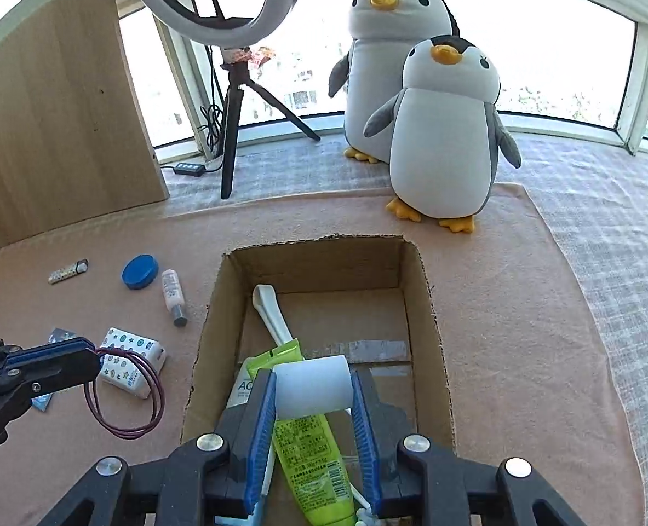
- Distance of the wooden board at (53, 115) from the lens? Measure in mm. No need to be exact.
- 388 mm
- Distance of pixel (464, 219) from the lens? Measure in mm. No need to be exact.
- 369 mm
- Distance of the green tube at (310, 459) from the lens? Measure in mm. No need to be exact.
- 199 mm
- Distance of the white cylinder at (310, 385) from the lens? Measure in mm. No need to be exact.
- 108 mm
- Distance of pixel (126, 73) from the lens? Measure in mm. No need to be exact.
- 371 mm
